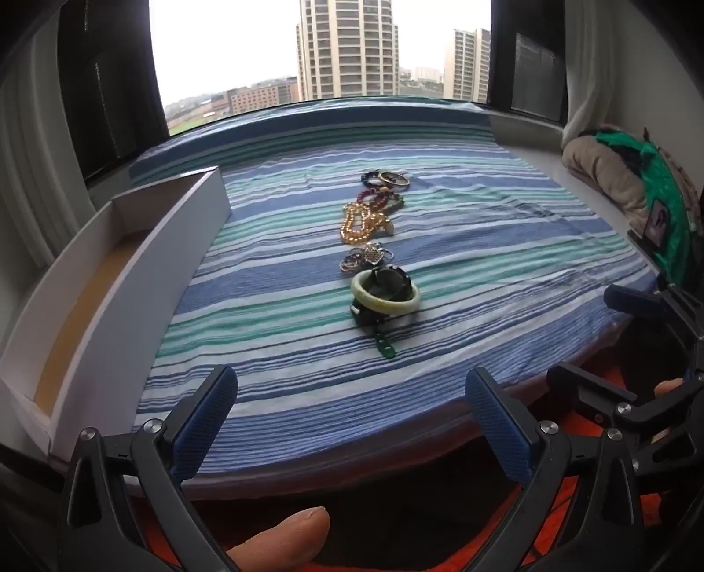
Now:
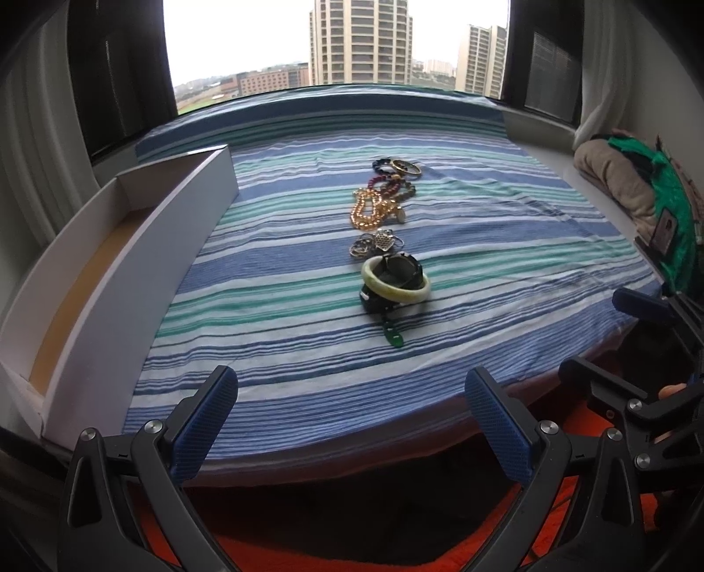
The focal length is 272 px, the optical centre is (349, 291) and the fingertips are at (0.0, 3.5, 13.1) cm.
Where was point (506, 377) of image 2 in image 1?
[499, 381]
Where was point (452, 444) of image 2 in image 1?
[449, 449]
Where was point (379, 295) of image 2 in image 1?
[369, 308]
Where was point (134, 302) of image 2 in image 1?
[133, 324]
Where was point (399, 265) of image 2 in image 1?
[388, 278]
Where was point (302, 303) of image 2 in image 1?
[296, 319]
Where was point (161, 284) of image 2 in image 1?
[159, 305]
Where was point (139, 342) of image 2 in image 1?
[141, 362]
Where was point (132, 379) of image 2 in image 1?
[135, 398]
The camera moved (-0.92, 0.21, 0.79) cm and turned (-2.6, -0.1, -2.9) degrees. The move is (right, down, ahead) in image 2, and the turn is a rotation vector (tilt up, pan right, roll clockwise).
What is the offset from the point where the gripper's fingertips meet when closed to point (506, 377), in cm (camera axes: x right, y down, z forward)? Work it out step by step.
In image 1: (499, 381)
Lens distortion: too large to triangulate
Depth by eye ≈ 21.5 cm
Right of the camera ≈ 14.7 cm
Down from the camera ≈ 8.1 cm
From the fingertips = (right, down, depth) − fingertips = (14.7, 8.1, 21.5) − (0.0, 3.5, 13.1) = (14.7, 4.6, 8.4) cm
If I closed now, would that point be between the fingertips? no
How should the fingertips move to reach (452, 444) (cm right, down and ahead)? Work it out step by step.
In image 1: (449, 449)
Lens distortion: too large to triangulate
Depth by eye ≈ 21.9 cm
Right of the camera ≈ 9.9 cm
Down from the camera ≈ 14.7 cm
From the fingertips = (right, down, depth) − fingertips = (9.9, 14.7, 21.9) − (0.0, 3.5, 13.1) = (9.9, 11.2, 8.8) cm
If I closed now, would that point be between the fingertips? no
